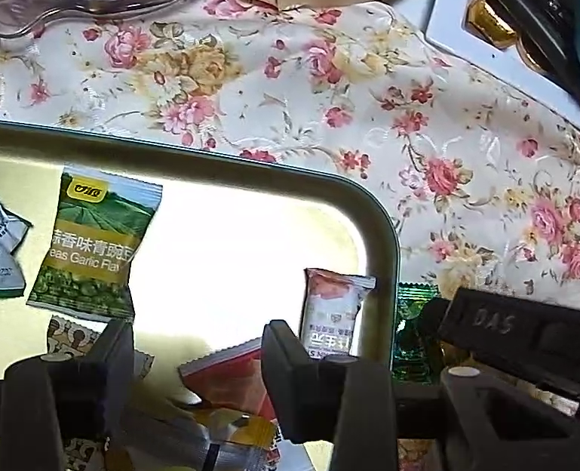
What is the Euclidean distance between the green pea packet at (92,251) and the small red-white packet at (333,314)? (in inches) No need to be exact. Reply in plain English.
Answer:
The distance separating the green pea packet at (92,251) and the small red-white packet at (333,314) is roughly 5 inches.
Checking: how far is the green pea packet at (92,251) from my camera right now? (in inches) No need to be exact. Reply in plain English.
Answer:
The distance between the lens and the green pea packet at (92,251) is 10 inches.
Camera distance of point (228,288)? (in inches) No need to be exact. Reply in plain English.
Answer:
Relative to the camera, point (228,288) sits at a depth of 11 inches.
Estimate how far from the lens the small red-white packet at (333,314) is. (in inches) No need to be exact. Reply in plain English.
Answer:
The distance between the lens and the small red-white packet at (333,314) is 11 inches.
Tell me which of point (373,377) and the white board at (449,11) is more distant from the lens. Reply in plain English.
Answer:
Given point (373,377) and the white board at (449,11), the farther one from the lens is the white board at (449,11).
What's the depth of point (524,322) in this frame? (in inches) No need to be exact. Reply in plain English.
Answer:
From the viewpoint of this photo, point (524,322) is 7 inches away.
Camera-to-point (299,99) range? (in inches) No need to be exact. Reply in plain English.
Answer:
The z-distance from the camera to point (299,99) is 12 inches.
